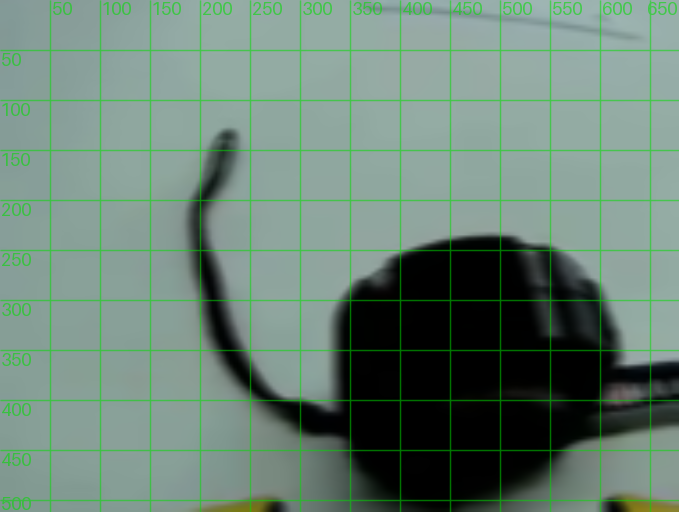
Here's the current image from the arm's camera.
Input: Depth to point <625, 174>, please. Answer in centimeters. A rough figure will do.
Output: I'd estimate 30 cm.
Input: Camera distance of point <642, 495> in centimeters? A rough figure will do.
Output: I'd estimate 17 cm.
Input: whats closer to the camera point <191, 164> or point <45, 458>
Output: The closer one is point <45, 458>.
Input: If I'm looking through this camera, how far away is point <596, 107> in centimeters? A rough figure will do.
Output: Around 35 cm.
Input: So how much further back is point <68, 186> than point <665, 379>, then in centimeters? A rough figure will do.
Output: It's 8 cm deeper.
